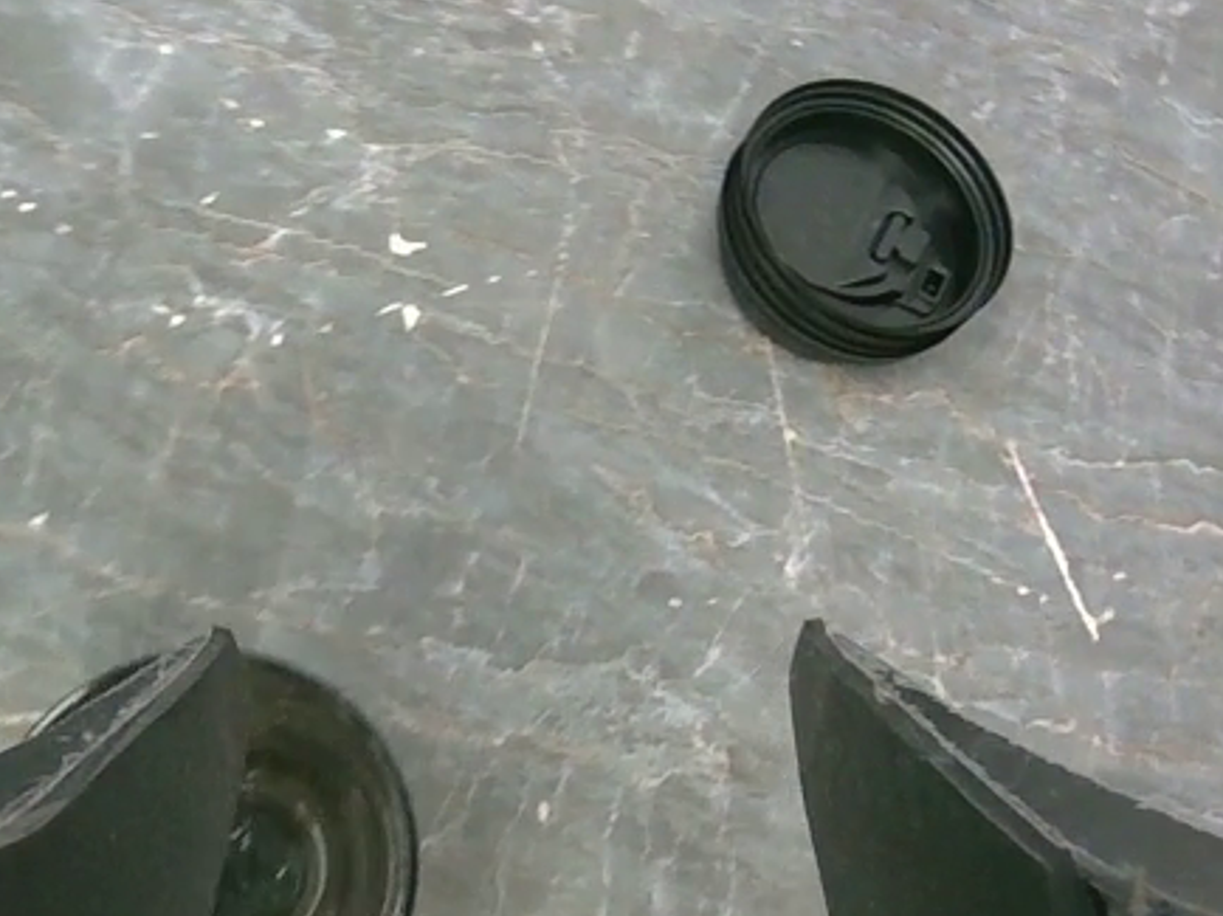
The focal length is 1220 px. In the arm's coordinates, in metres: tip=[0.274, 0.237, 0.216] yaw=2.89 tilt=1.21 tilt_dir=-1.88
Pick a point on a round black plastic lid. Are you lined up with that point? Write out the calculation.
Round black plastic lid: at (863, 207)
Going straight down, the gripper lands at: (416, 807)
Offset right in the image ≈ 0.136 m
Offset up in the image ≈ 0.189 m
Image right, in the arm's axes = (cos(yaw), sin(yaw)) = (cos(2.89), sin(2.89)) = (-0.969, 0.249)
Image up, in the arm's axes = (-sin(yaw), cos(yaw)) = (-0.249, -0.969)
Move = offset right × image right + offset up × image up = 0.136 × (-0.969, 0.249) + 0.189 × (-0.249, -0.969) = (-0.179, -0.149) m
New position = tip + move = (0.274, 0.237) + (-0.179, -0.149) = (0.095, 0.088) m
Length of the move = √((-0.179)² + (-0.149)²) = 0.233 m
Lined up (within 0.02 m)? 0.233 ≥ 0.02, so no
